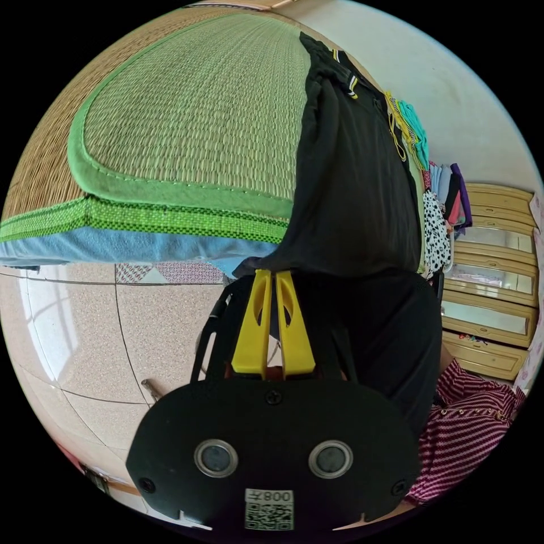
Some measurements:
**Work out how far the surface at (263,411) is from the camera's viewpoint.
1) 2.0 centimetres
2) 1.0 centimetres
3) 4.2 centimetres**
3

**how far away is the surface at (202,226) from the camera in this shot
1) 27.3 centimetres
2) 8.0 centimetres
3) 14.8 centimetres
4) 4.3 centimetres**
2

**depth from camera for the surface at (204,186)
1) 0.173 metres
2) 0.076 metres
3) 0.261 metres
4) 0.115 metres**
2

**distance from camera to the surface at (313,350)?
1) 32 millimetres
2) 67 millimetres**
2

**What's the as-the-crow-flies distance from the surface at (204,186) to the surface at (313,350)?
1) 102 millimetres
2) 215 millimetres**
1

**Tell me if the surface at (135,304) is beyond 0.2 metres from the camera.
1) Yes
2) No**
1

